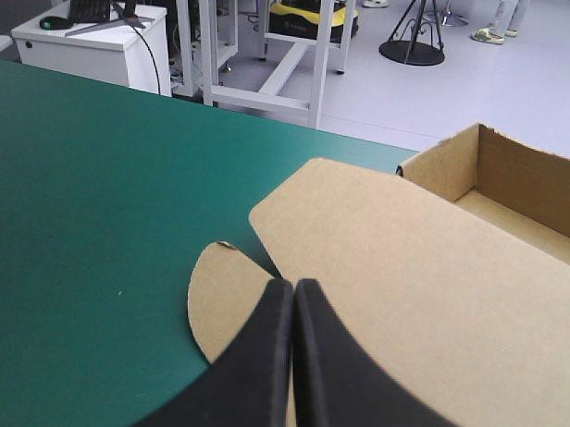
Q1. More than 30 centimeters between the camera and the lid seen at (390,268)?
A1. Yes

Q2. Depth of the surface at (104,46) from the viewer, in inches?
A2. ~62.4 inches

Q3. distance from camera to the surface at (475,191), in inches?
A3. ~26.4 inches

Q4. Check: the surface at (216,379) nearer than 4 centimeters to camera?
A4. No

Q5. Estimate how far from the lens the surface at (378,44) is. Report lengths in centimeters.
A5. ~349.8 centimeters

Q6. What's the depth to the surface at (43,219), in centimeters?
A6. ~56.1 centimeters

